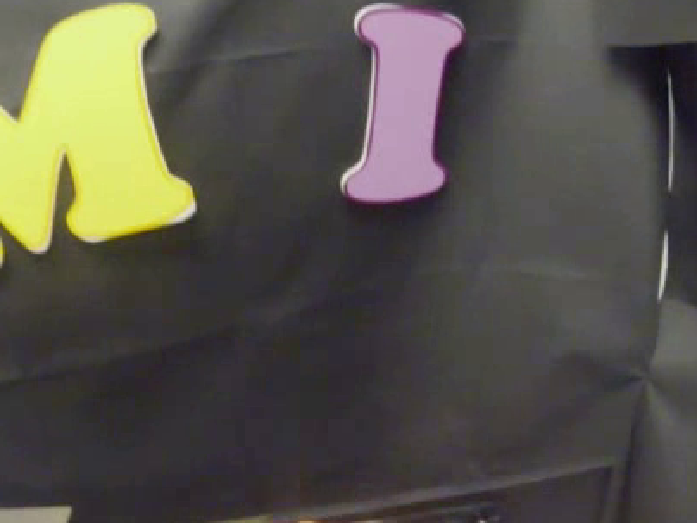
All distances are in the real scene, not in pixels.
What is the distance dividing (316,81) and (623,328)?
20.73 inches

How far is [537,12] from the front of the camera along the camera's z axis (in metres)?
0.608

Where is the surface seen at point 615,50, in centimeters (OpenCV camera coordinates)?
(32.5, -31.9, 58.9)

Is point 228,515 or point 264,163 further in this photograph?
point 228,515

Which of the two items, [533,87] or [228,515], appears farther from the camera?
[228,515]

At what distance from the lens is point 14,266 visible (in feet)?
1.965

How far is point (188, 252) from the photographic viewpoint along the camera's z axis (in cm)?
65.3

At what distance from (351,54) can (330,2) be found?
0.260 feet

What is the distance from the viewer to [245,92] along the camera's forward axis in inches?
23.71

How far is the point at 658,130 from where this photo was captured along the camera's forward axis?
0.604 meters

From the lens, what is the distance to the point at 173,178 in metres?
0.611

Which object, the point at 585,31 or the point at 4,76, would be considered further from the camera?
the point at 585,31

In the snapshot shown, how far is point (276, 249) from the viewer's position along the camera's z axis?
2.231 feet

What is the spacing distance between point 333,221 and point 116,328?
1.031 feet

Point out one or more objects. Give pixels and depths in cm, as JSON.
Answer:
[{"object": "black booth wall", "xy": [259, 299], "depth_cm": 69.7}]

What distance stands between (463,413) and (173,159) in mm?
590

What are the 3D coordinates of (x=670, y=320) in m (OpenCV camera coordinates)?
(0.434, 0.072, 0.658)

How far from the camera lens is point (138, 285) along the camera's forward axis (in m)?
0.651
